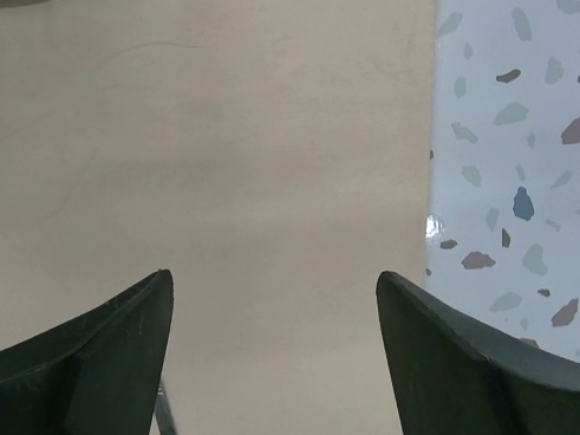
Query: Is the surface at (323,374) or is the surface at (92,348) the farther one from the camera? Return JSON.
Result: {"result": "surface at (323,374)"}
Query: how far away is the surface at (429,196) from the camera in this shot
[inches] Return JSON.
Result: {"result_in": 11.1}
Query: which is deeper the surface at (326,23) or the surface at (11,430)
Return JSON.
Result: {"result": "surface at (326,23)"}
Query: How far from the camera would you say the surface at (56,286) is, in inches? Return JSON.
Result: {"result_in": 11.3}
